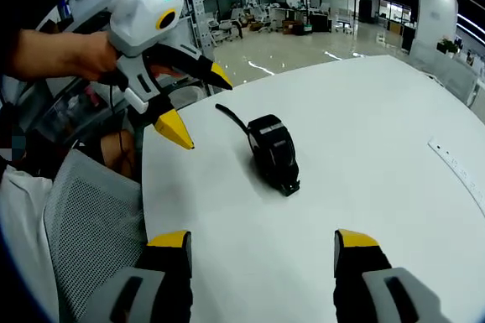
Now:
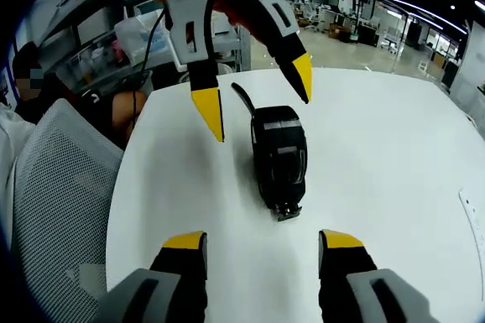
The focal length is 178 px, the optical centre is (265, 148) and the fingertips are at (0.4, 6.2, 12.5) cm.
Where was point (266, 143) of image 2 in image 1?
[264, 143]
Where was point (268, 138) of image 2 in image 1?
[265, 139]
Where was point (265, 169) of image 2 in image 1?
[266, 161]
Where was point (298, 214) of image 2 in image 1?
[298, 187]
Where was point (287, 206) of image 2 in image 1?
[289, 183]
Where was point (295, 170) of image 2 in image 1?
[288, 156]
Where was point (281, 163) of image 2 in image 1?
[279, 152]
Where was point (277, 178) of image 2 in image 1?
[277, 163]
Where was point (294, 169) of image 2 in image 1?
[288, 154]
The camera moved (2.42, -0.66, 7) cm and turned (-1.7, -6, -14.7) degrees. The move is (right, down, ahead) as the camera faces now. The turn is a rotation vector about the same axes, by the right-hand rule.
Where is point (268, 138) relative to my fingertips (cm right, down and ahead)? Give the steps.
Match in image 1: (265, 139)
Lens distortion: small
Without the rotation = (265, 139) rotated by (1.7, 6, 14.7) degrees = (287, 136)
Parallax in x = 287 − 268 = 19 px
Pixels from centre = 287 − 265 = 22 px
Depth = (focal length × move right − pixels from centre × move ahead) ÷ parallax = (178 × 2.42 − 22 × 7) ÷ 19 = (430.76 − 154) ÷ 19 = 276.76 ÷ 19 = 14.6 cm
Right of the camera = (x − centre x) × depth ÷ focal length = (268 − 265) × 14.6 ÷ 178 = 0.2 cm
Down from the camera = (y − centre y) × depth ÷ focal length = (138 − 148) × 14.6 ÷ 178 = -0.8 cm
From the fingertips = (right, down, depth) − fingertips = (0.2, -0.8, 14.6) − (0.4, 6.2, 12.5) = (-0.2, -7.0, 2.1) cm
Between the fingers? no
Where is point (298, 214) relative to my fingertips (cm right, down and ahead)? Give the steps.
Match in image 1: (298, 187)
Lens distortion: too large to triangulate
Estimated depth ≈ 17.4 cm
Right of the camera ≈ 3.4 cm
Down from the camera ≈ 6.8 cm
From the fingertips = (right, down, depth) − fingertips = (3.4, 6.8, 17.4) − (0.4, 6.2, 12.5) = (3.0, 0.6, 4.9) cm
Between the fingers? no
